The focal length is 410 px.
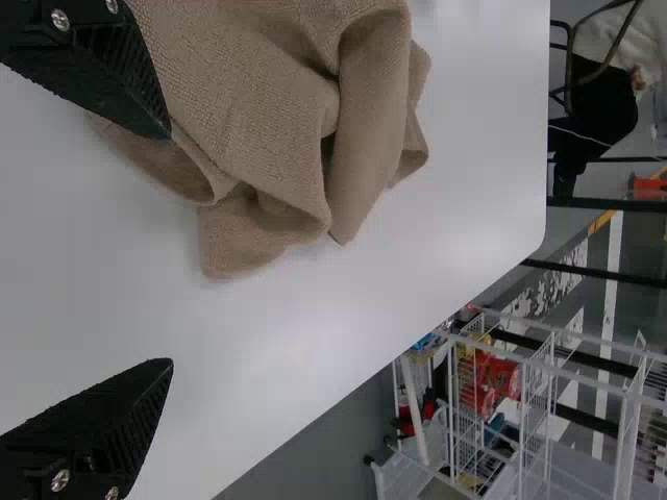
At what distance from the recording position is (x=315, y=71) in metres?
0.307

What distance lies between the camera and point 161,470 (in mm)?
305

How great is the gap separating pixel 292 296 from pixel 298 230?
0.293 ft

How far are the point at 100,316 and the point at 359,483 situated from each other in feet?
6.229

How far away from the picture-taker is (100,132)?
24.6 cm

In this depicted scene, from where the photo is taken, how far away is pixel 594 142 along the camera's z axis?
187.9 centimetres

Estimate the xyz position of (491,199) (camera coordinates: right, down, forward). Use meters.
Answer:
(0.237, -0.075, 0.635)

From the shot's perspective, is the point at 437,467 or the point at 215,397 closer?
the point at 215,397

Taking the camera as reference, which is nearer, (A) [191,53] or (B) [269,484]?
(A) [191,53]

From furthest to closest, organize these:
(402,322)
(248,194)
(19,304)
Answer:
(402,322) > (248,194) > (19,304)

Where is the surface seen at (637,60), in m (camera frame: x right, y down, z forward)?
(1.248, -0.782, 1.699)

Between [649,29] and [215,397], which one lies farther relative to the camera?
[649,29]

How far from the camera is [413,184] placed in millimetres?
486

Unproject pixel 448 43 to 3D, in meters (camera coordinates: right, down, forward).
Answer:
(0.137, -0.254, 0.505)

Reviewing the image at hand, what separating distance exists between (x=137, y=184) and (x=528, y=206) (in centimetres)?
67.4

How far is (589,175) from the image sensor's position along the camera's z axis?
3.797 m

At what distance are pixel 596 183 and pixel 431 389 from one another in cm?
315.8

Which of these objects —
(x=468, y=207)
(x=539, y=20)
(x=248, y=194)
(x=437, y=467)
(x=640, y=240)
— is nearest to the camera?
(x=248, y=194)

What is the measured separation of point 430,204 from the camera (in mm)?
518

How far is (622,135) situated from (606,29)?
463 millimetres

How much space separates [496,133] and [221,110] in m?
0.494

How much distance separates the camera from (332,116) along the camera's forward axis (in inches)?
12.35

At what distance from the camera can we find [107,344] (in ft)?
0.880
